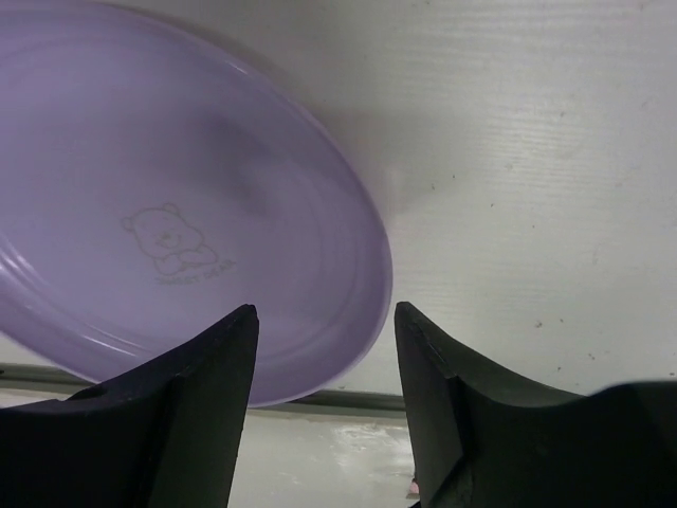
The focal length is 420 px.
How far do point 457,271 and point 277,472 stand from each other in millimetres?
269

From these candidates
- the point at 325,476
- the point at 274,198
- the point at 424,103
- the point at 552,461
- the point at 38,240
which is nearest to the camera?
the point at 552,461

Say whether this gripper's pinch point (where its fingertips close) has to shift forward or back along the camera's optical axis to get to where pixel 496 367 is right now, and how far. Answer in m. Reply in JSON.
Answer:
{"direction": "back", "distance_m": 0.062}

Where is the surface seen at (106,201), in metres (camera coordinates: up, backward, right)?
(0.024, -0.176, -0.100)

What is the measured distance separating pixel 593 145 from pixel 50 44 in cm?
18.5

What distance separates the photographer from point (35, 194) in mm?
177

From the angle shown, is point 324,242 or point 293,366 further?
point 293,366

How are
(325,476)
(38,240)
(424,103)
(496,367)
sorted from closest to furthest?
(496,367), (424,103), (38,240), (325,476)

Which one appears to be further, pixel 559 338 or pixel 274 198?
pixel 559 338

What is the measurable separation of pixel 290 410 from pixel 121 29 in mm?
236

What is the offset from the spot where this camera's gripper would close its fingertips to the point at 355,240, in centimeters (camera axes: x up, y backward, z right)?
(2.6, -2.9, 1.2)

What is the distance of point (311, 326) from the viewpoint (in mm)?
208

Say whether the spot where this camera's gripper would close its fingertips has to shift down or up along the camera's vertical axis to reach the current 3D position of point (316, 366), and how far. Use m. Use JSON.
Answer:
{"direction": "down", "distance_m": 0.036}

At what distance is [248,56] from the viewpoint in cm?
13.3

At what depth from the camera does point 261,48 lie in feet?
0.428

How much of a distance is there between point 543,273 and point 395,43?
0.385 feet

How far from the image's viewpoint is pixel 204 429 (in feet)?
0.297

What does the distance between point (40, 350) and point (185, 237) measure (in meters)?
0.106

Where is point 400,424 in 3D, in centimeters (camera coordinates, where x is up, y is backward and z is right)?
(-11.4, -28.3, 4.1)

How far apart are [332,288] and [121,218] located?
9.8 centimetres

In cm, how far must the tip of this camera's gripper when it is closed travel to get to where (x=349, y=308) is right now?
4.4

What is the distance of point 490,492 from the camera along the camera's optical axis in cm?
6.2

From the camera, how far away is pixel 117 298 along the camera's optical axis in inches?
8.61

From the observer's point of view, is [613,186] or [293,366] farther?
[293,366]

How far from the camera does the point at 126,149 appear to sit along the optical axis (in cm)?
15.9

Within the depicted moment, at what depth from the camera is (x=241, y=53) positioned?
132 mm

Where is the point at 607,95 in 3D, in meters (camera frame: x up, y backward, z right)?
(0.051, -0.131, 0.085)
